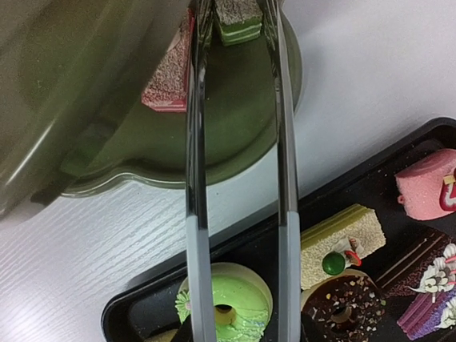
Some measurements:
Operator: Judging by the camera image, is 'the gripper is not to the right of the chocolate doughnut at <344, 310>' true or false?
Robot: True.
Operator: After a horizontal flip of the picture, would the green doughnut at <228, 301> sit further to the left or right than the chocolate doughnut at <344, 310>?
Robot: Right.
Operator: If the pink roll at <432, 195> were pushed a little toward the right edge of the frame, would it get farther from the centre?
Robot: Yes.
Operator: Suppose a tracker confused the two and placed the green layered cake at <238, 18> at the purple cake at <436, 307>'s location. In the image, is its error toward the left or right?
Robot: Right.
Operator: If this image were rotated 180 degrees, on which side of the cream slice at <344, 238> would the pink roll at <432, 195> be, right or left?
Robot: Left.
Operator: An instruction says 'move ___ from the cream slice at <344, 238> to reach the green doughnut at <228, 301>' in the camera's view. Which word would make it wrong, right or left?
Robot: Right.
